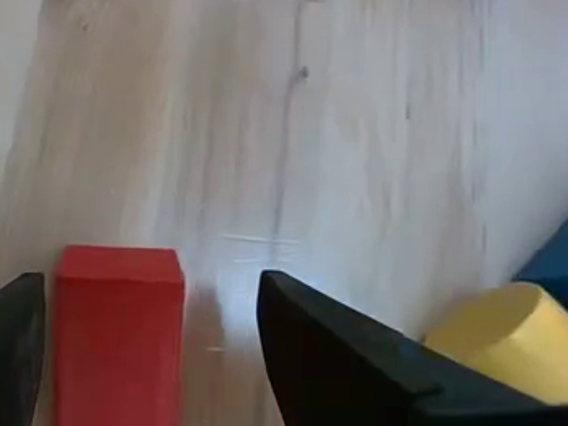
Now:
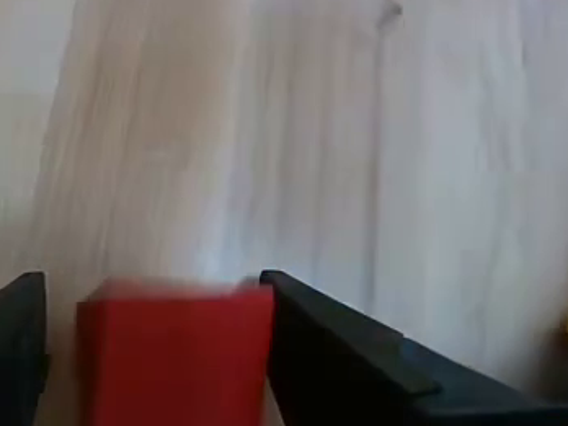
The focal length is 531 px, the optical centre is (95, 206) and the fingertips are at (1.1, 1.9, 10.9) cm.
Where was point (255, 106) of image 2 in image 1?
[181, 153]
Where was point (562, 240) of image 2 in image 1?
[427, 272]
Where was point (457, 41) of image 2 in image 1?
[354, 101]
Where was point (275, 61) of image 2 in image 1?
[198, 115]
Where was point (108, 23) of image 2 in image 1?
[57, 84]
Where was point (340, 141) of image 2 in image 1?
[251, 184]
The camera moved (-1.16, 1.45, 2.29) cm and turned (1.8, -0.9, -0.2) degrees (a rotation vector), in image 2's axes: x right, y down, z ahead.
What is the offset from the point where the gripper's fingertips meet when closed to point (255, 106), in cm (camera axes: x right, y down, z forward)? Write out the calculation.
Same point in image 1: (181, 153)
Lens distortion: small
Without the rotation = (181, 153) rotated by (-1.8, 0.9, 0.2) degrees = (190, 170)
Shift in x = 190 - 255 = -65 px
Pixels from centre = 190 - 95 = 95 px
Depth = (focal length × move right - pixels from centre × move ahead) / shift = (531 × (-1.16) - 95 × 2.29) / (-65) = (-615.96 - 217.55) / (-65) = -833.51 / (-65) = 12.8 cm
Right of the camera = (x - centre x) × depth / focal length = (255 - 95) × 12.8 / 531 = 3.9 cm
Down from the camera = (y - centre y) × depth / focal length = (106 - 206) × 12.8 / 531 = -2.4 cm
Offset = (right, down, depth) - fingertips = (3.9, -2.4, 12.8) - (1.1, 1.9, 10.9) = (2.8, -4.3, 1.9) cm
Between the fingers? no
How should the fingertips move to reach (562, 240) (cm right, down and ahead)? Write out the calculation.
Same point in image 1: (427, 272)
Lens distortion: small
Without the rotation = (427, 272) rotated by (-1.8, 0.9, 0.2) degrees = (440, 291)
Shift in x = 440 - 562 = -122 px
Pixels from centre = 440 - 95 = 345 px
Depth = (focal length × move right - pixels from centre × move ahead) / shift = (531 × (-1.16) - 345 × 2.29) / (-122) = (-615.96 - 790.05) / (-122) = -1406.01 / (-122) = 11.5 cm
Right of the camera = (x - centre x) × depth / focal length = (562 - 95) × 11.5 / 531 = 10.1 cm
Down from the camera = (y - centre y) × depth / focal length = (240 - 206) × 11.5 / 531 = 0.7 cm
Offset = (right, down, depth) - fingertips = (10.1, 0.7, 11.5) - (1.1, 1.9, 10.9) = (9.0, -1.2, 0.6) cm
Between the fingers? no
